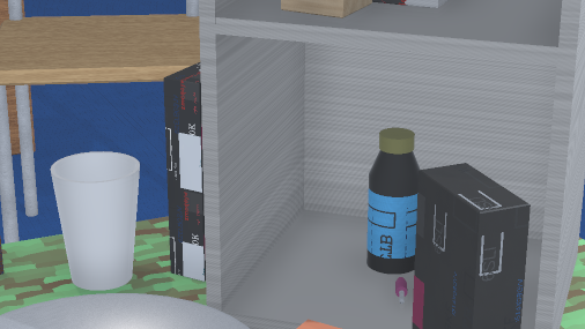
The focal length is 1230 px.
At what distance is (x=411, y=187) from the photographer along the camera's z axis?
3.392ft

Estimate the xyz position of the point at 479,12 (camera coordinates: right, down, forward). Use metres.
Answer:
(0.142, -0.116, 0.929)

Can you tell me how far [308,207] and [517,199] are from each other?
16.66 inches

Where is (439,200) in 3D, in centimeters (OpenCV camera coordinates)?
(9.8, 2.4, 81.6)

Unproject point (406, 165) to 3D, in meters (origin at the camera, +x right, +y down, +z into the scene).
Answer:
(0.096, 0.001, 1.031)

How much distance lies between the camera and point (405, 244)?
105.1 cm

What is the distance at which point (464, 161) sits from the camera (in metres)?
1.125

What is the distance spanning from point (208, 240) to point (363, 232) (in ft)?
0.699

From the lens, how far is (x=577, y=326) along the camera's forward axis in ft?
3.273

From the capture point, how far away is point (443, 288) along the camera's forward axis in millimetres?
828

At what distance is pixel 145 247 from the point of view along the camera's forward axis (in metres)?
1.141

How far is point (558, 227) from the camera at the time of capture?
0.880 meters

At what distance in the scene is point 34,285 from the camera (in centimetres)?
106.8

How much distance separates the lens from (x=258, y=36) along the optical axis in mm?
903
